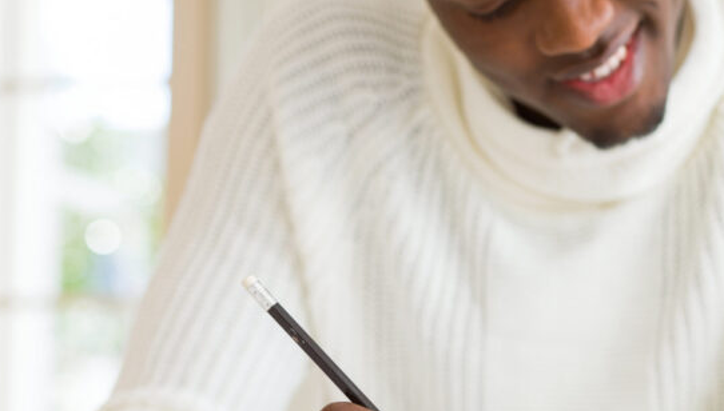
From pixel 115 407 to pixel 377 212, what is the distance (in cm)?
36

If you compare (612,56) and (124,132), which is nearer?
(612,56)

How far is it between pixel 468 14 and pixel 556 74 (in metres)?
0.10

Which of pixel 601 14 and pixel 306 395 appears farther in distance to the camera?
pixel 306 395

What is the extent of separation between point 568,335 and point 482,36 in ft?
1.03

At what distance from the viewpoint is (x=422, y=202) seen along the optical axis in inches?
55.2

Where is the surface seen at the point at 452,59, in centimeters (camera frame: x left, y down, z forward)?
(-10, -16, 145)

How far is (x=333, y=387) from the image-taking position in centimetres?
137

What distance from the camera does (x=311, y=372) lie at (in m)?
1.43

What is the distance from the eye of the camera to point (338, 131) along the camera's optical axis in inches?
55.8

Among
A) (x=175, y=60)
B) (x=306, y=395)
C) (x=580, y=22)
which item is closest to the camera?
(x=580, y=22)

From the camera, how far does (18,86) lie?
10.4 feet

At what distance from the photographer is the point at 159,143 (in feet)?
10.4

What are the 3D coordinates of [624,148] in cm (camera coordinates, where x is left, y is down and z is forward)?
(-26, -6, 131)

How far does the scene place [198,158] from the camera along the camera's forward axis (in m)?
1.44

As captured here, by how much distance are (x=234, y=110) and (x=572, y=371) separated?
445 millimetres

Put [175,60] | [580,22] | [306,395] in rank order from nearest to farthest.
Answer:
[580,22]
[306,395]
[175,60]

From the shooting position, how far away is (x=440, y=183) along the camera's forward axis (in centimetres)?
141

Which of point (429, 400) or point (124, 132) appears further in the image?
point (124, 132)

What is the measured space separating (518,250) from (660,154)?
172mm

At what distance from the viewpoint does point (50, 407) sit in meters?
3.12

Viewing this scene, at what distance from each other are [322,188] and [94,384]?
1.84 meters

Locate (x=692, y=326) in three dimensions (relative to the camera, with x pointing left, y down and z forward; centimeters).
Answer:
(-32, 12, 129)
